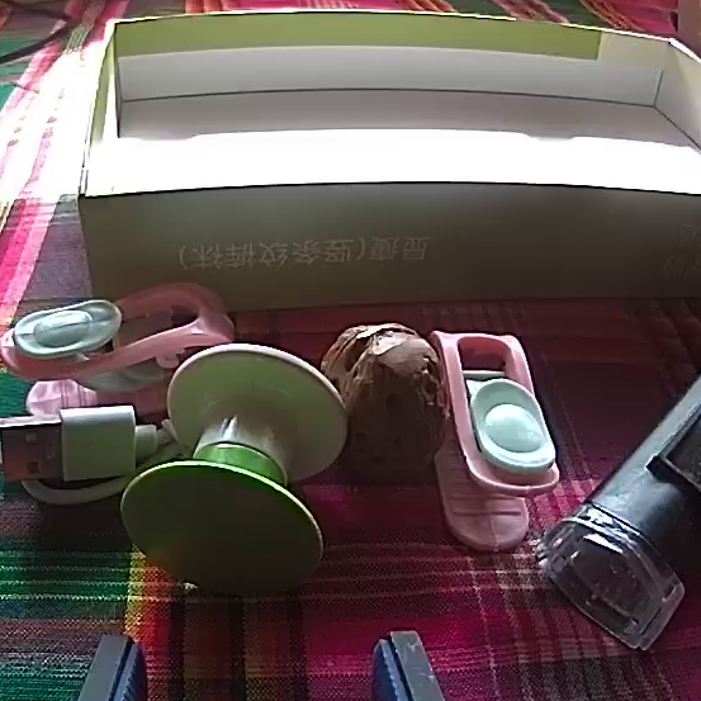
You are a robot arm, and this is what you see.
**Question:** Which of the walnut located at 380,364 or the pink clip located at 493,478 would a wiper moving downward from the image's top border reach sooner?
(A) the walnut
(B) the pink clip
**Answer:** A

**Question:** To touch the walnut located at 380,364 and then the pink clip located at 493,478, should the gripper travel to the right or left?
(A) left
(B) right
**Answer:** B

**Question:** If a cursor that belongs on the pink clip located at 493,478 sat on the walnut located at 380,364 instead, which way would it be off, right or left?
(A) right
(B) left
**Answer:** B

